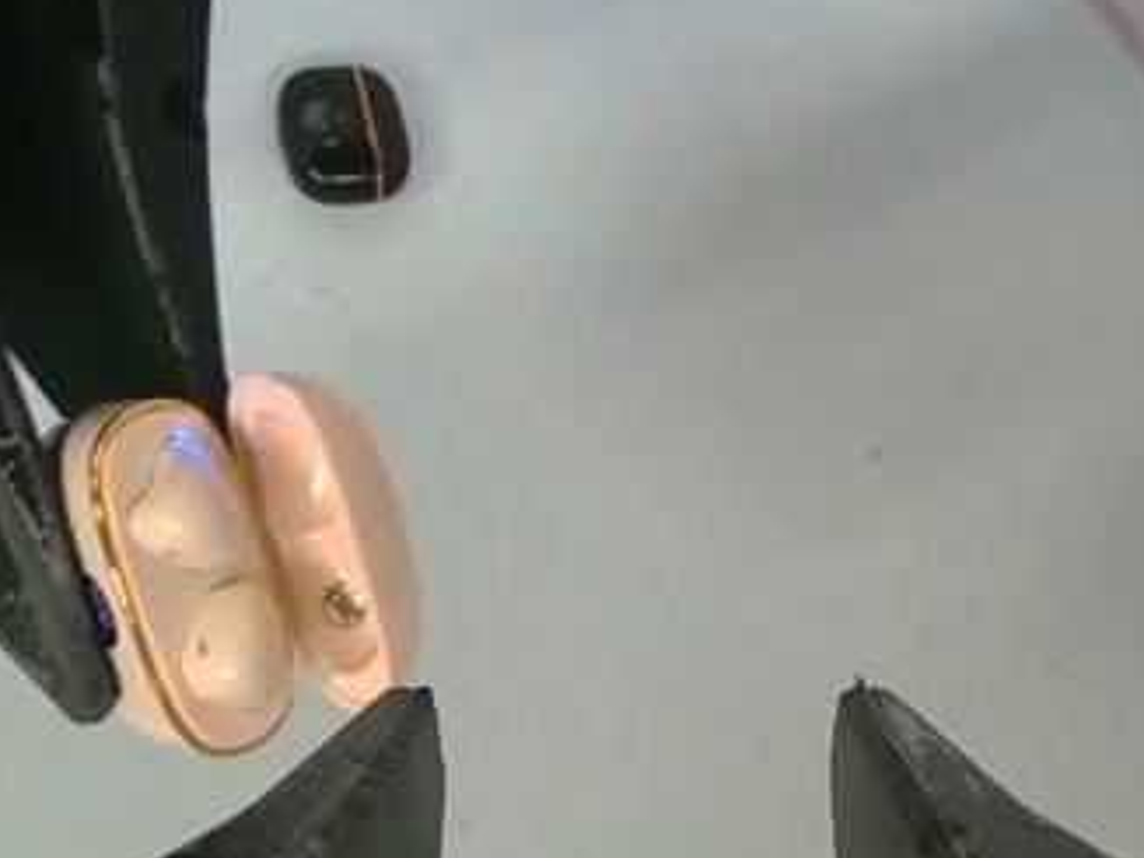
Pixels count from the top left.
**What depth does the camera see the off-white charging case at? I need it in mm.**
211

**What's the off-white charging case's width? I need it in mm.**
43

